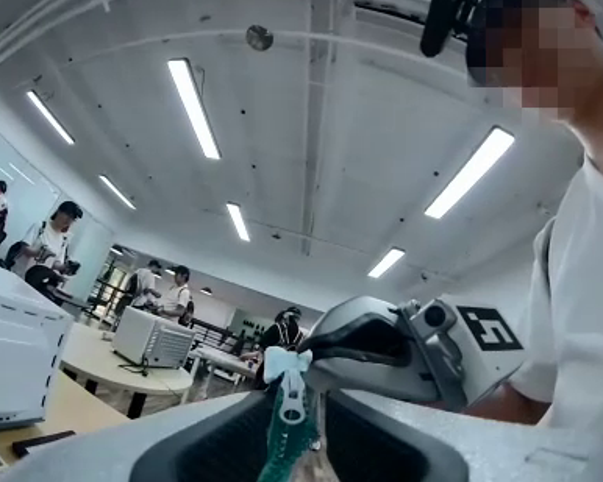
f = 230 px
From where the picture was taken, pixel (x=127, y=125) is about 363.3 cm away.
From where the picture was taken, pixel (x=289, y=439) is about 8.7 cm away.
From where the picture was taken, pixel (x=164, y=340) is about 112.5 cm away.
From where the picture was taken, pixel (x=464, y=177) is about 185.6 cm away.
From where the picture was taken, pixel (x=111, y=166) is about 492.1 cm away.
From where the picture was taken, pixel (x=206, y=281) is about 559.5 cm away.
